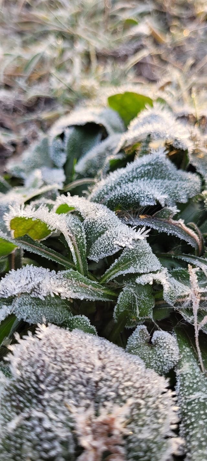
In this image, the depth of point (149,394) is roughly 0.15 meters.
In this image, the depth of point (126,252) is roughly 0.18 meters.
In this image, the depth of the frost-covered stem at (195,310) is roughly 0.16 meters.
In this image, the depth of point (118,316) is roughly 0.18 meters.
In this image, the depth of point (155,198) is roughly 0.19 meters.
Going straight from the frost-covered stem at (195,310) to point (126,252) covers 0.03 meters.
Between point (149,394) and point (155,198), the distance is 0.08 meters.
